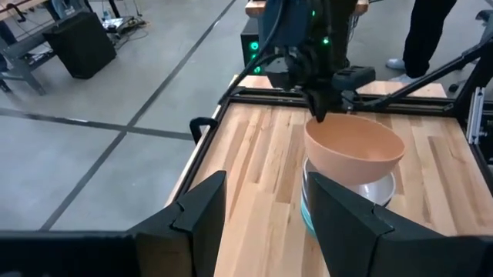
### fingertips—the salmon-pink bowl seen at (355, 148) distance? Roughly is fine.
34 centimeters

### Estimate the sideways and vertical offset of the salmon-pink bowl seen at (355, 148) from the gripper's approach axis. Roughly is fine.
right 16 centimeters, down 10 centimeters

